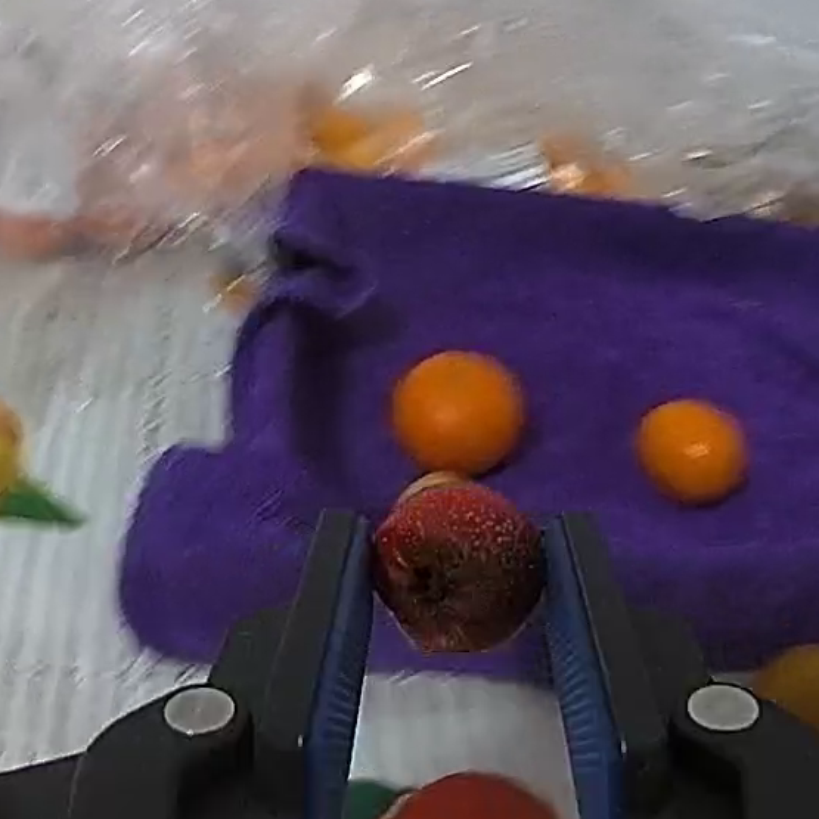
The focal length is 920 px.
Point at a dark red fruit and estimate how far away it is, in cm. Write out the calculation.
Pixel: (456, 558)
Opposite edges: (448, 486), (468, 651)
Span in pixels = sqrt((468 - 448)^2 + (651 - 486)^2) = 166 px
True span: about 2.2 cm
Depth = focal length * true span / span in pixels = 920 * 2.2 / 166 = 12.2 cm
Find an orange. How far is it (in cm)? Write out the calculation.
Pixel: (694, 452)
Opposite edges: (638, 452), (745, 452)
Span in pixels = 745 - 638 = 107 px
True span: about 3.5 cm
Depth = focal length * true span / span in pixels = 920 * 3.5 / 107 = 30.1 cm
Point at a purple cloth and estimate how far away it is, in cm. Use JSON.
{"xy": [613, 312], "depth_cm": 37.9}
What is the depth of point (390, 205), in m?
0.375
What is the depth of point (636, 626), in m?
0.093
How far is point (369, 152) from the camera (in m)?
0.388
